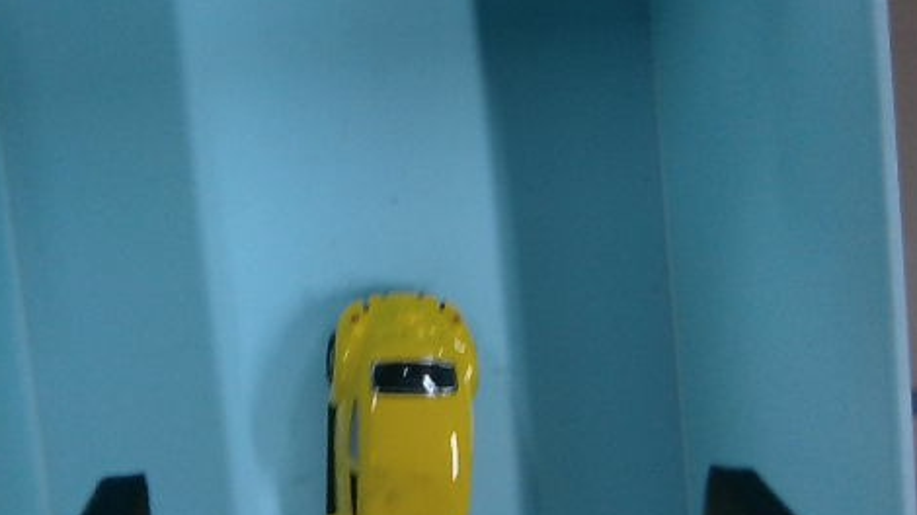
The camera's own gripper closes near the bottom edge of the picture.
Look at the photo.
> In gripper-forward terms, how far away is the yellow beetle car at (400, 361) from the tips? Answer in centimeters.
10.8 cm.
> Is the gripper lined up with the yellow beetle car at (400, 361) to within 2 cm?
Yes.
